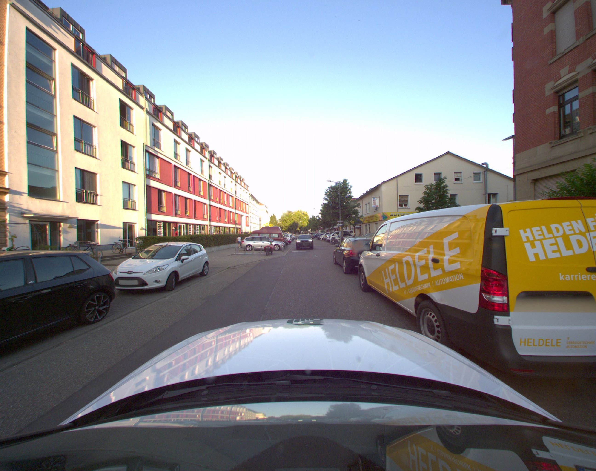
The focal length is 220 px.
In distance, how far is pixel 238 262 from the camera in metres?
13.7

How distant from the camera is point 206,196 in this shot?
36384 mm

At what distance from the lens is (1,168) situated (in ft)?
38.2

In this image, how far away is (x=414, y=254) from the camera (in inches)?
127

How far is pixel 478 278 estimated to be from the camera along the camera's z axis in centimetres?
212

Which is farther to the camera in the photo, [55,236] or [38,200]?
[55,236]

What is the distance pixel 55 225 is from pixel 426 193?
32.2m

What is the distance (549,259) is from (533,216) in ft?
1.34

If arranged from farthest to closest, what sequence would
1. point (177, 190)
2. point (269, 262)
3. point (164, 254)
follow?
point (177, 190) → point (269, 262) → point (164, 254)

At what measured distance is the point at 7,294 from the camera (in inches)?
124

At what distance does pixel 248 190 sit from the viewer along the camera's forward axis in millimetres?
64523

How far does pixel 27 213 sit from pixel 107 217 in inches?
202

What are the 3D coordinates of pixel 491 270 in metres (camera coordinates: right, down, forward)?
(1.76, 0.33, 2.08)

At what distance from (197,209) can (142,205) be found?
11615 millimetres

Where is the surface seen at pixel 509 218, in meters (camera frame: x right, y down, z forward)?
(1.99, -0.15, 2.14)

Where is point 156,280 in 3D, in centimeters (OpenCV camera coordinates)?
(-431, 136, 659)

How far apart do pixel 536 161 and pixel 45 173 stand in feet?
90.1

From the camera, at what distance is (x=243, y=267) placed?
11880 millimetres

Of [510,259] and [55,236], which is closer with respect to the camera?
[510,259]

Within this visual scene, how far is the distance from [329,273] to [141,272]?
20.3ft

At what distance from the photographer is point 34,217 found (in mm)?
12940

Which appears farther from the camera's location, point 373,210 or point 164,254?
point 373,210

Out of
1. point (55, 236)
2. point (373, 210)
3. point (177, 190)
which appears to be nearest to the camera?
point (55, 236)
